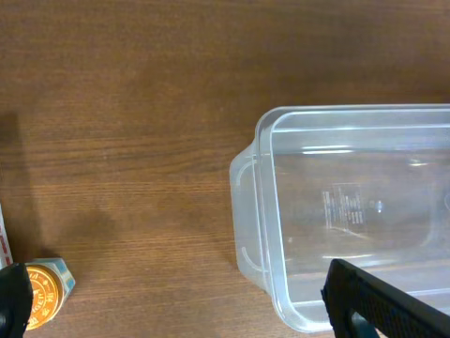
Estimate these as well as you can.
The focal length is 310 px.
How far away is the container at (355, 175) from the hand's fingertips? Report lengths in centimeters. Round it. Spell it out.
Twenty-seven centimetres.
